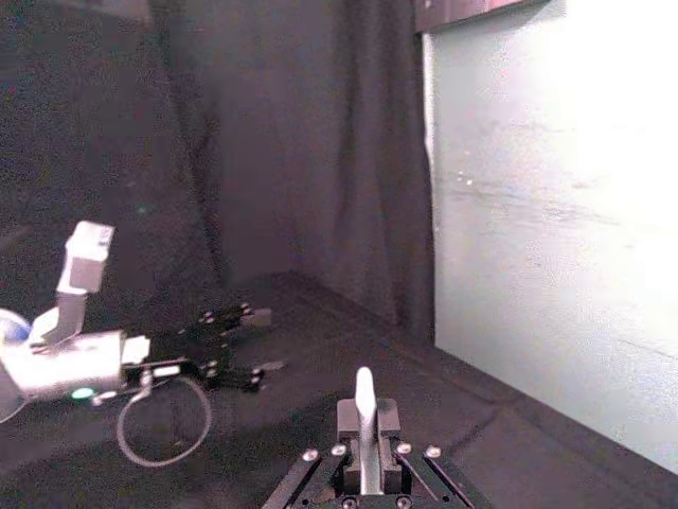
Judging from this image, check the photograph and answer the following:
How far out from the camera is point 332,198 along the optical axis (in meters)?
0.92

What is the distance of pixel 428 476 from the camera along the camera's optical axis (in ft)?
0.38

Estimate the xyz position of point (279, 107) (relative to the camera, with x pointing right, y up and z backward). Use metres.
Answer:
(-0.117, 0.292, -0.825)

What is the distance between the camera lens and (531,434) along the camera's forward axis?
432mm

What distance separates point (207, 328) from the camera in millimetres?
446

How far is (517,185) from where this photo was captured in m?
0.77

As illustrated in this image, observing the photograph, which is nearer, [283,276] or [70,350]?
[70,350]

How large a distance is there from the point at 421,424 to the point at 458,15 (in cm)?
68.6

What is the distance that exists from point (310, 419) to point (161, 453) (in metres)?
0.17

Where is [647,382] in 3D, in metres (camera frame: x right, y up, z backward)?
(0.496, -0.204, -0.662)

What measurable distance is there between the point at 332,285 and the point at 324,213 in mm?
176

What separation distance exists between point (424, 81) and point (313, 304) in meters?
0.51

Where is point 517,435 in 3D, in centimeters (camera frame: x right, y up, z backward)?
(18.7, -18.8, -43.3)

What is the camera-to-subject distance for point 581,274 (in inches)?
27.90

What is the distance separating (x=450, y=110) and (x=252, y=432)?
2.312ft

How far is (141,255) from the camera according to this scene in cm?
79.6

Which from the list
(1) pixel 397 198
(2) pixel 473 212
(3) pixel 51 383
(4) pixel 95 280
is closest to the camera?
(4) pixel 95 280

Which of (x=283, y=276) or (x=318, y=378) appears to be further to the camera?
(x=283, y=276)

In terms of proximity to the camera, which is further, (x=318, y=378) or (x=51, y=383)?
(x=318, y=378)

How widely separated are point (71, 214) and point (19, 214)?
74 mm

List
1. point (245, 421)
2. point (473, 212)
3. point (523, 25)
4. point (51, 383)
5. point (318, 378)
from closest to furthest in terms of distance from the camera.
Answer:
point (51, 383) < point (245, 421) < point (318, 378) < point (523, 25) < point (473, 212)

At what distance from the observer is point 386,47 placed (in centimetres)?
83.1

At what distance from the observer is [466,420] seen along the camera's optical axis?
460mm
